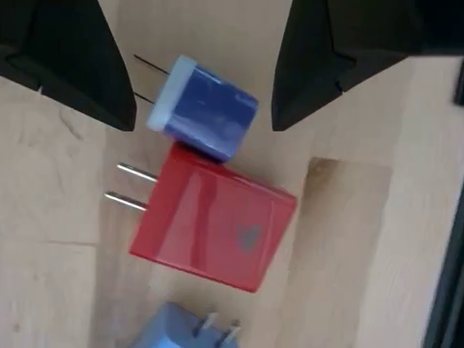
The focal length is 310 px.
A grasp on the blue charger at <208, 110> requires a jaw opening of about 3 centimetres.
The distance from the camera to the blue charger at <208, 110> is 11 centimetres.
